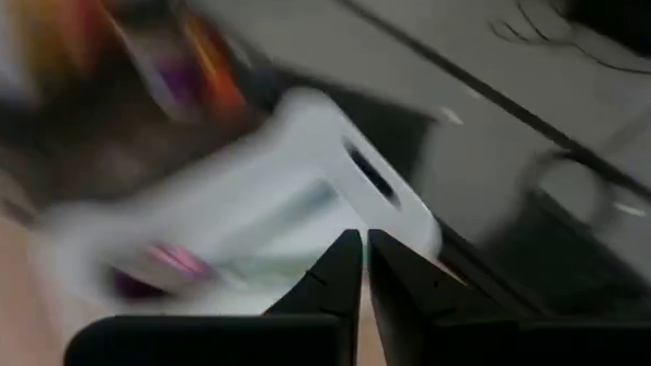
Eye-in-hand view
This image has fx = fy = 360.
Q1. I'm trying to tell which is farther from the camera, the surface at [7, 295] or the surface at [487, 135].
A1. the surface at [487, 135]

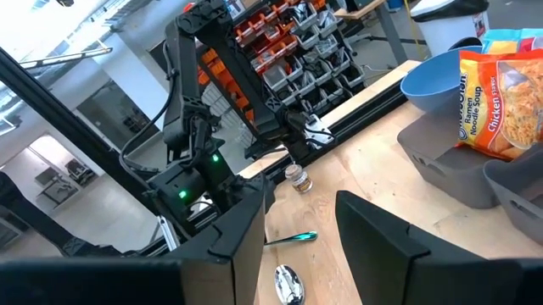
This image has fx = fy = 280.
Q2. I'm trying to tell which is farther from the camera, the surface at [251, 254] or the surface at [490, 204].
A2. the surface at [490, 204]

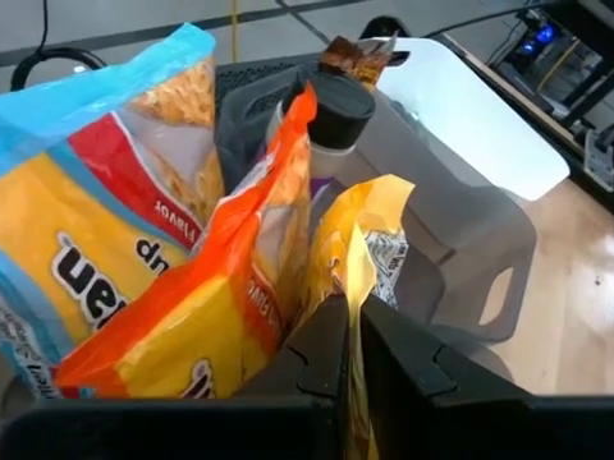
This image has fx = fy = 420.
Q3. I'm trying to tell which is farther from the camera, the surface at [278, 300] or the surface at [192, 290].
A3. the surface at [278, 300]

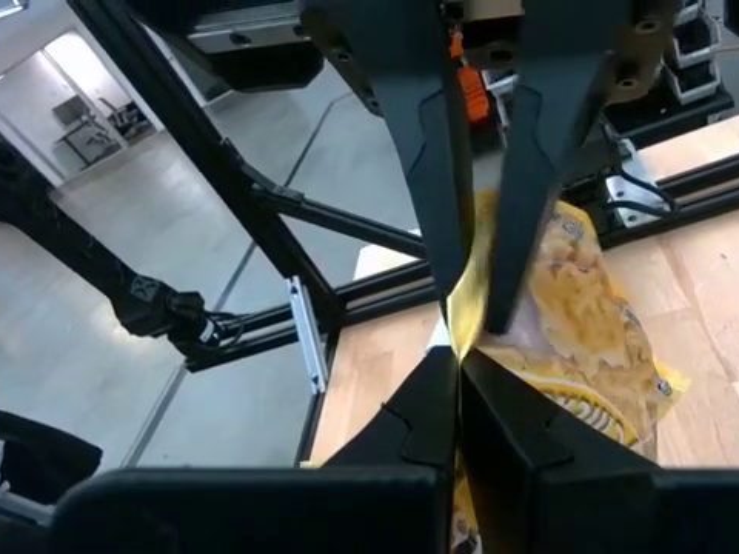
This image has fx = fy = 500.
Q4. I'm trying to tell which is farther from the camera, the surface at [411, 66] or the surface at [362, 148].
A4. the surface at [362, 148]

